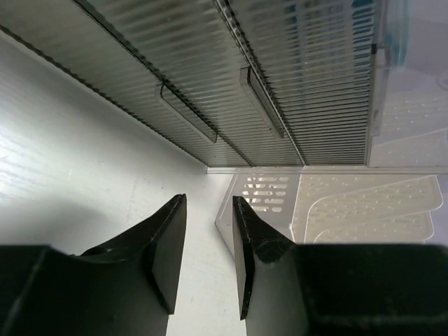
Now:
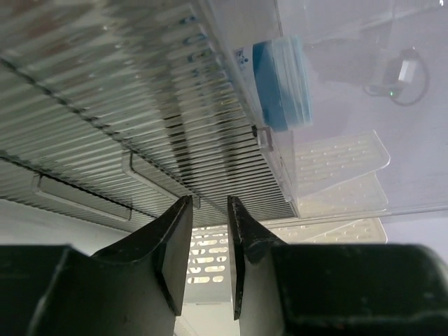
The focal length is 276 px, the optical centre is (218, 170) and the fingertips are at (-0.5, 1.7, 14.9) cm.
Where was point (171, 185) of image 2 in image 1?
[270, 110]
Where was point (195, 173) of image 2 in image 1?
[295, 101]
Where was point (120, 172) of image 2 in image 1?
[230, 89]
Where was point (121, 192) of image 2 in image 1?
[217, 113]
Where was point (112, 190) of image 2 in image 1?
[210, 113]
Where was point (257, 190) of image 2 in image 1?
[343, 128]
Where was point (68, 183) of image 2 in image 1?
[179, 97]
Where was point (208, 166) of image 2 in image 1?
[309, 95]
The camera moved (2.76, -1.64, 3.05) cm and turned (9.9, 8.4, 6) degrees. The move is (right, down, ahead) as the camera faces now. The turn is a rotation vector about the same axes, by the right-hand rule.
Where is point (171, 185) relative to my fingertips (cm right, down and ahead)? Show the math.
In image 1: (270, 110)
Lens distortion: small
With the camera's turn undone = (270, 110) rotated by (-9.9, -8.4, -6) degrees = (224, 156)
Disparity in x = 224 - 171 = 53 px
Pixels from centre = 224 - 218 = 6 px
Depth = (focal length * move right - pixels from centre * move ahead) / disparity = (276 * 2.76 - 6 * 3.05) / 53 = (761.76 - 18.3) / 53 = 743.46 / 53 = 14.0 cm
Right of the camera = (x - centre x) * depth / focal length = (171 - 218) * 14.0 / 276 = -2.4 cm
Down from the camera = (y - centre y) * depth / focal length = (185 - 170) * 14.0 / 276 = 0.8 cm
From the fingertips = (right, down, depth) - fingertips = (-2.4, 0.8, 14.0) - (-0.5, 1.7, 14.9) = (-1.9, -0.9, -0.9) cm
Between the fingers? maybe
